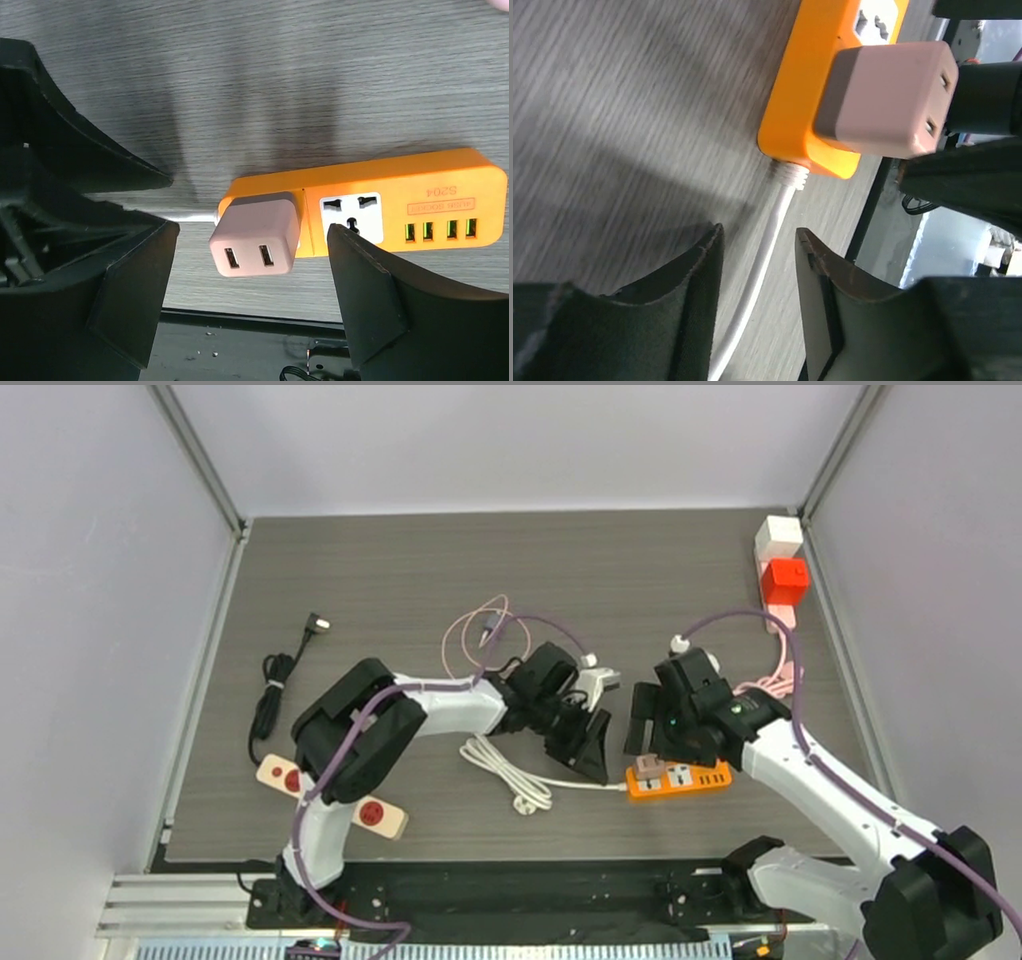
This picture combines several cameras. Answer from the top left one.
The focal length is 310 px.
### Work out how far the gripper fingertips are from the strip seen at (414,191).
9cm

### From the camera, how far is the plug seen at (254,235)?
15cm

